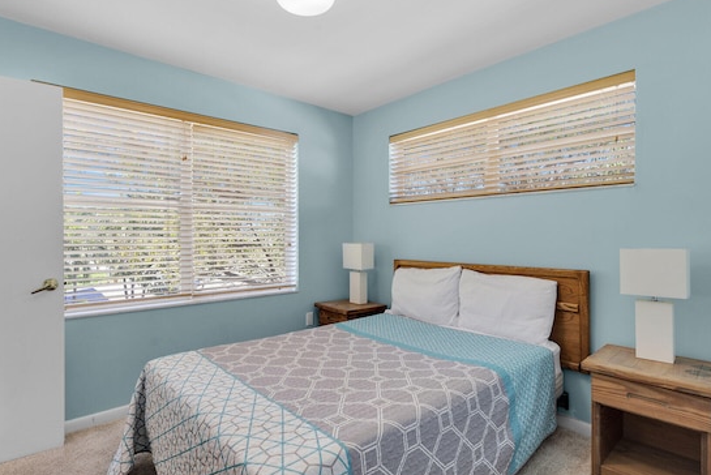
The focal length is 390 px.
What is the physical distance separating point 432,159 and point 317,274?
1.54 metres

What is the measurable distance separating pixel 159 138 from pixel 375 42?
5.67 feet

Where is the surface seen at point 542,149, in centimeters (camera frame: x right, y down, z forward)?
(128, -61, 269)

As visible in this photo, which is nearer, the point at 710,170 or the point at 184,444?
the point at 184,444

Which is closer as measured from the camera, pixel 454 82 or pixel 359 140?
pixel 454 82

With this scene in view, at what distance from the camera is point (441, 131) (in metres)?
3.32

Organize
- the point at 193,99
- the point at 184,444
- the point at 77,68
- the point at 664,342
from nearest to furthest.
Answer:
the point at 184,444 < the point at 664,342 < the point at 77,68 < the point at 193,99

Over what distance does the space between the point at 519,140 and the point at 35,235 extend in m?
3.18

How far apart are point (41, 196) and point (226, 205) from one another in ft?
4.14

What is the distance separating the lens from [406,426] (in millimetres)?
1448

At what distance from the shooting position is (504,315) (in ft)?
8.46

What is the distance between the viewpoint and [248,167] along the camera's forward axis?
3378 millimetres

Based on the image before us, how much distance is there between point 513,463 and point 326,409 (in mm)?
1074

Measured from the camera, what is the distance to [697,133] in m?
2.09

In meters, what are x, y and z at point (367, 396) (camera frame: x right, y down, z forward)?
(0.05, 0.68, 1.65)

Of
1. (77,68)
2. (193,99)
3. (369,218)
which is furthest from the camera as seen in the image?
(369,218)

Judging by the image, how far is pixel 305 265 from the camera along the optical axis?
3723 millimetres

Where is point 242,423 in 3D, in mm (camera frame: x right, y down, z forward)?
(-411, 671, 1382)

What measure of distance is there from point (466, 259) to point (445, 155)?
89 centimetres

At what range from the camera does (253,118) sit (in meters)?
3.36

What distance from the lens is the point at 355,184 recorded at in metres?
4.10

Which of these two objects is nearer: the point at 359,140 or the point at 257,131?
the point at 257,131

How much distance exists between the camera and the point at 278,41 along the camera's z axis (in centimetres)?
254
